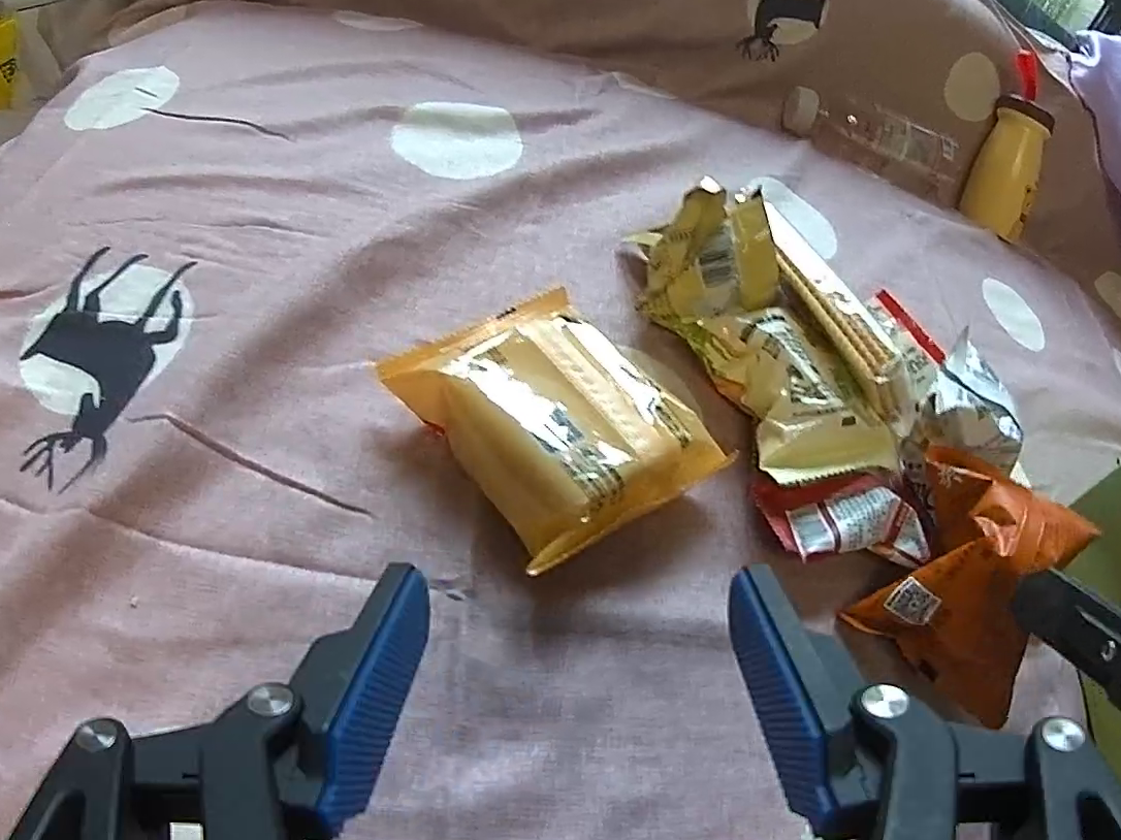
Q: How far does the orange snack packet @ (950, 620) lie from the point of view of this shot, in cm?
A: Estimated at 18.0cm.
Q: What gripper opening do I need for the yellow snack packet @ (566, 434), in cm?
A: It measures about 6.5cm.
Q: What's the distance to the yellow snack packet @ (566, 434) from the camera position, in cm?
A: I'd estimate 18.3cm.
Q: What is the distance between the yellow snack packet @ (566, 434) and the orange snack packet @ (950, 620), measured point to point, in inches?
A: It's about 5.6in.
